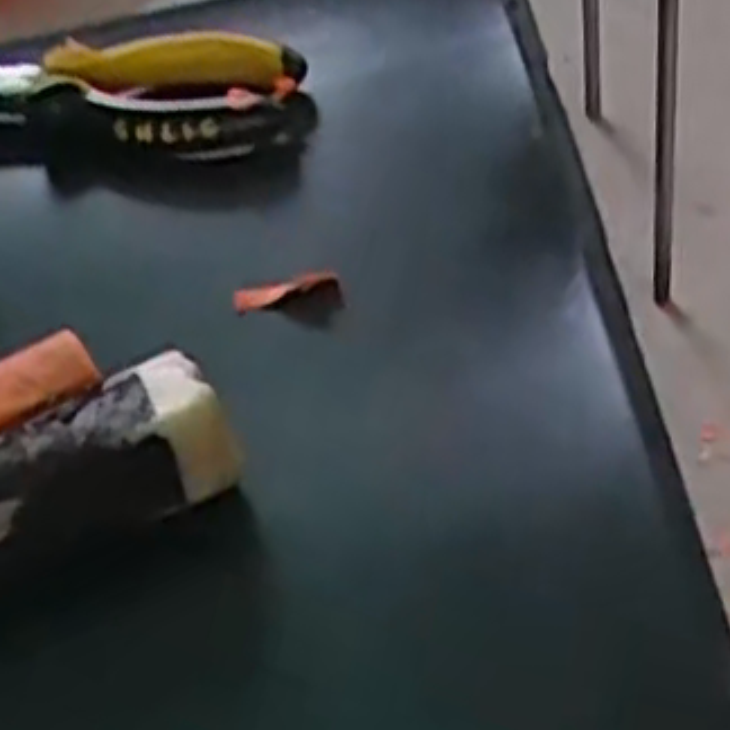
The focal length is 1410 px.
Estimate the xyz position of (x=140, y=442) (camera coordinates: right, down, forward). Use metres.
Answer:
(-0.055, 0.019, 0.352)

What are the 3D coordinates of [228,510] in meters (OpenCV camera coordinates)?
(-0.035, 0.038, 0.370)

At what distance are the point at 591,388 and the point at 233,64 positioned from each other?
18.3 centimetres

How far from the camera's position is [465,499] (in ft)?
1.19

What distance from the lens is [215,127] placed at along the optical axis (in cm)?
46.0

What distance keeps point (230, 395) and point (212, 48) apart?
145mm

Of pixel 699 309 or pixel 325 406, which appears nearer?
pixel 325 406

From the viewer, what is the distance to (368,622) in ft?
1.16

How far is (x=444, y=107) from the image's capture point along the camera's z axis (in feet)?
1.59

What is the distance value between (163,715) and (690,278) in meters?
1.36

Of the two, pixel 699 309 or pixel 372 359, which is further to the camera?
pixel 699 309

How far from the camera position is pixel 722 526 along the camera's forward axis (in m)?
1.35

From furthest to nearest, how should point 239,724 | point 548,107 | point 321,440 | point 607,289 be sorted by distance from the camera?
point 548,107, point 607,289, point 321,440, point 239,724

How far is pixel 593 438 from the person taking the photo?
0.36 metres

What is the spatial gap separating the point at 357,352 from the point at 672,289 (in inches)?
50.26

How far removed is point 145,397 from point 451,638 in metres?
0.10

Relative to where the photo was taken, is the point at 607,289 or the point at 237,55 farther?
the point at 237,55

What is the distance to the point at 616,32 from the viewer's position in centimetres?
174.6

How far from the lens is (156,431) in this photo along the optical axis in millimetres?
352

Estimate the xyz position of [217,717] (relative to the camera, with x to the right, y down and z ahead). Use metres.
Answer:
(-0.035, 0.085, 0.346)

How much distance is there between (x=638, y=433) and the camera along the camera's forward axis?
36.5 centimetres

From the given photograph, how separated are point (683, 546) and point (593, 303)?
0.09m

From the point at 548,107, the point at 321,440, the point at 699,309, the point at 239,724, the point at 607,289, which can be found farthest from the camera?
the point at 699,309
